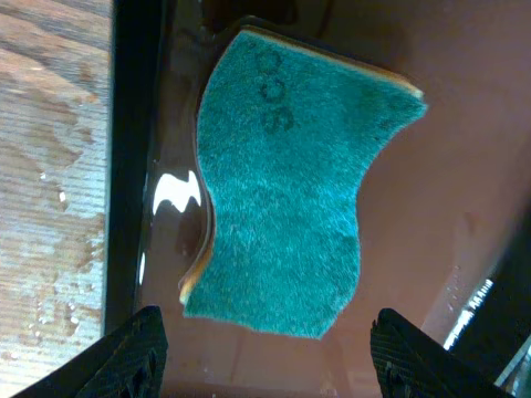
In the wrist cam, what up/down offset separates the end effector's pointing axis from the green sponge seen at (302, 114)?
up by 4.5 centimetres
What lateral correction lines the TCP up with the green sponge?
right by 1.2 centimetres
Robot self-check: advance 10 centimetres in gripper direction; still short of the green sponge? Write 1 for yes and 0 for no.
0
